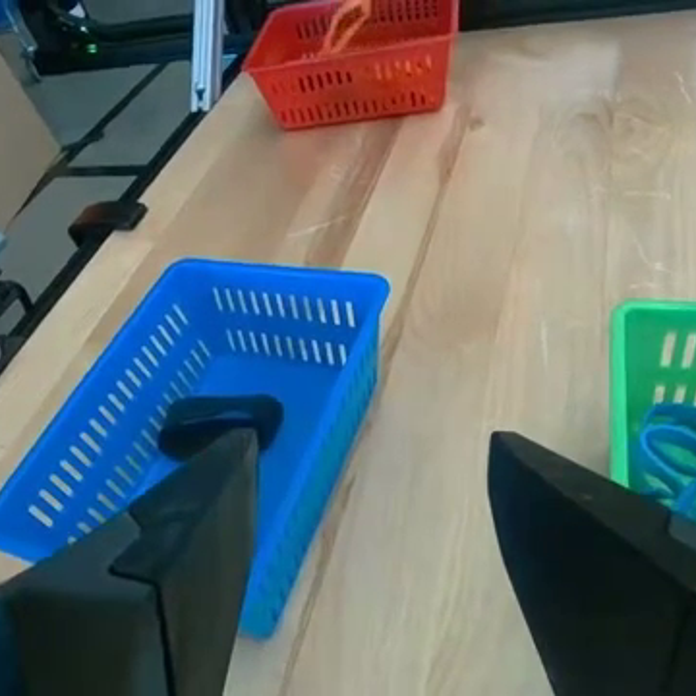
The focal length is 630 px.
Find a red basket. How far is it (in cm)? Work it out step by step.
Location: (381, 80)
Opposite edges: (248, 72), (452, 47)
Size in pixels = sqrt((452 - 248)**2 + (72 - 47)**2) = 206 px
Real size ~ 14.2 cm
Depth = focal length * real size / size in pixels = 630 * 14.2 / 206 = 43.4 cm
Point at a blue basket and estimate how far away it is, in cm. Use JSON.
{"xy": [240, 327], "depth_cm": 31.4}
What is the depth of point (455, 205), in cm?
37.7
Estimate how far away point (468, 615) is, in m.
0.218
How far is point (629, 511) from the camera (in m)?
0.076
